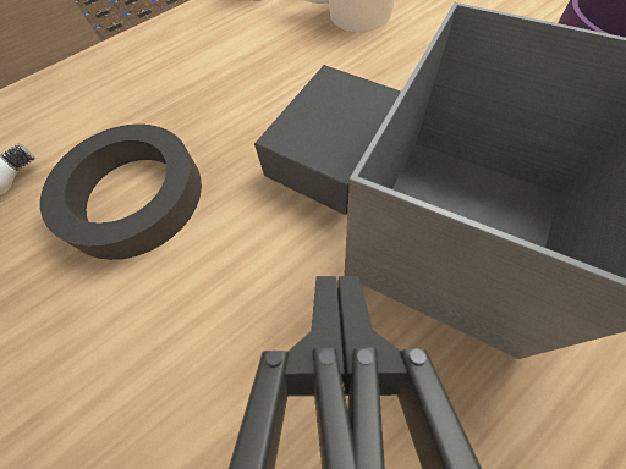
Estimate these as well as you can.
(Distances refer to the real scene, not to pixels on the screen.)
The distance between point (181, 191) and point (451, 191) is 20.0 cm.
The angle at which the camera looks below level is 62 deg.
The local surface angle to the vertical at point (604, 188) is 0 deg.
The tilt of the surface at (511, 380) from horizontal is 0 deg.
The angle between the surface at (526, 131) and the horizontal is 90 deg.
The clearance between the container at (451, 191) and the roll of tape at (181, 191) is 12.7 cm.
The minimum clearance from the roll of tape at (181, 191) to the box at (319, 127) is 5.2 cm.
